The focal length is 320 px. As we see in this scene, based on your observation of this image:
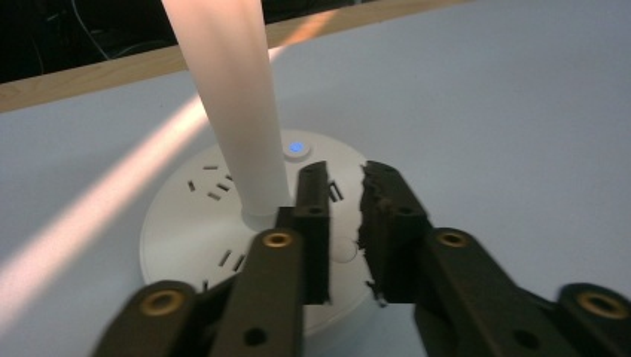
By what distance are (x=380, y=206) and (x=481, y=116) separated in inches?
7.43

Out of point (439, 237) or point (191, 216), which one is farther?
point (191, 216)

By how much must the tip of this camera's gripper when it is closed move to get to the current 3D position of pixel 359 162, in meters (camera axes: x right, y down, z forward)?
(0.012, -0.014, 0.053)

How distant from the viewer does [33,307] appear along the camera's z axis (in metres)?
0.148

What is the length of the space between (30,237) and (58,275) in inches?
1.38

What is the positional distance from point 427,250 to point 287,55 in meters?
0.260

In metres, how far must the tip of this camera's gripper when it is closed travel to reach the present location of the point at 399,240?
0.039

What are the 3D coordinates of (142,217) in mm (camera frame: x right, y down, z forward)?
(-96, 22, 179)

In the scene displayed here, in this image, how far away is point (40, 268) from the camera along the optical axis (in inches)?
6.30

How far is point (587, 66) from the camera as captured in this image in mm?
272

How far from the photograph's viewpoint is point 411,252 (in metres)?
0.077

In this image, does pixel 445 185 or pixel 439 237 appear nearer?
pixel 439 237

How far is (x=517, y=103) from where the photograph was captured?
24.0 cm

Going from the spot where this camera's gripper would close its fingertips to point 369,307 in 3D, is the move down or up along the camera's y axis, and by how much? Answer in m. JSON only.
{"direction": "down", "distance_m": 0.046}

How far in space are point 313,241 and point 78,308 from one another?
0.445 feet

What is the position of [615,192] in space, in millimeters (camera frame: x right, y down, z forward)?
(173, 8, 184)

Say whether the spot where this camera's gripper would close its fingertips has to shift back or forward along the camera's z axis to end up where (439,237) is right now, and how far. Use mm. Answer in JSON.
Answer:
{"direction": "back", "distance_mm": 40}

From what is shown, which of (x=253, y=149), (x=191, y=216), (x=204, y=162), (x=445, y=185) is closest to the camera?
(x=253, y=149)

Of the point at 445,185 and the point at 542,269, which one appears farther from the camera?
the point at 445,185

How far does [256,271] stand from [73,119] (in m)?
0.248

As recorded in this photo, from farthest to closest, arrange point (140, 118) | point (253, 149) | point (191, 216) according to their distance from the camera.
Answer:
point (140, 118) → point (191, 216) → point (253, 149)

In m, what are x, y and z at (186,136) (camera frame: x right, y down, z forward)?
(-0.088, -0.029, 0.222)

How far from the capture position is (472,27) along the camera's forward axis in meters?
0.321

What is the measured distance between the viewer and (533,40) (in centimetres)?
30.1

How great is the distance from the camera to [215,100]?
0.094 metres

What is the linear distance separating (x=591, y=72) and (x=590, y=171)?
126 mm

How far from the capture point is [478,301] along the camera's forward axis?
0.054m
